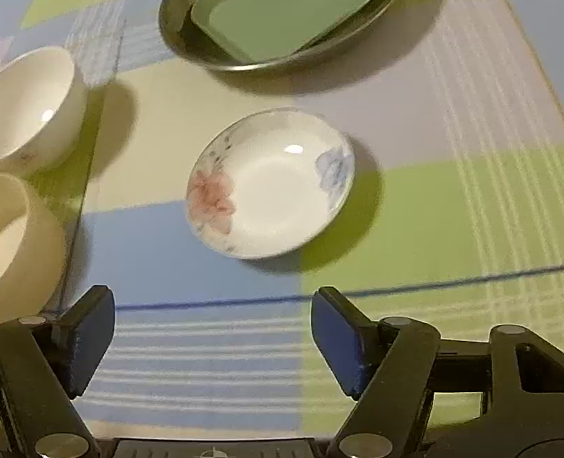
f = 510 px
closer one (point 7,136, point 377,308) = Point 377,308
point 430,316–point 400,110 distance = 13.7 centimeters
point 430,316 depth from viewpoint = 25.7 centimeters
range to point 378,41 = 35.6 centimeters
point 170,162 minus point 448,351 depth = 27.3 centimeters
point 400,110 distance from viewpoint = 32.3 centimeters
